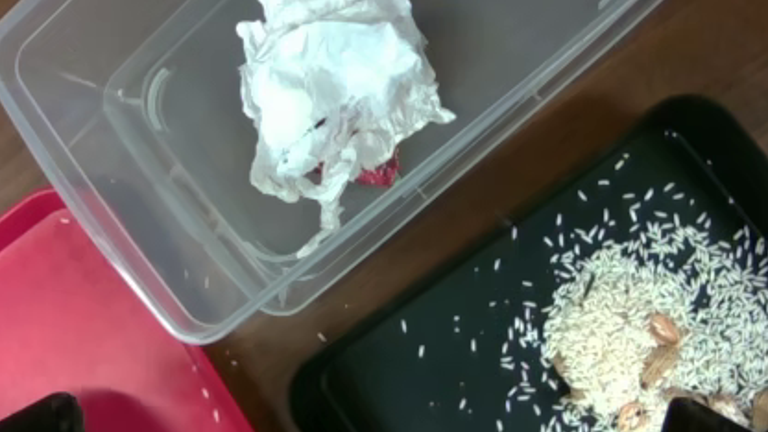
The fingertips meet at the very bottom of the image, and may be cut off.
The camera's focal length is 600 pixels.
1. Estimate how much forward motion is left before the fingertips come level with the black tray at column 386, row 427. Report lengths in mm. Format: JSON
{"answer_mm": 192}
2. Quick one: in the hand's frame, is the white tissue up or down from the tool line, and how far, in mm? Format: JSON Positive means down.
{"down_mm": -5}
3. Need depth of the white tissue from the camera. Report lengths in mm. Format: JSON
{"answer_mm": 312}
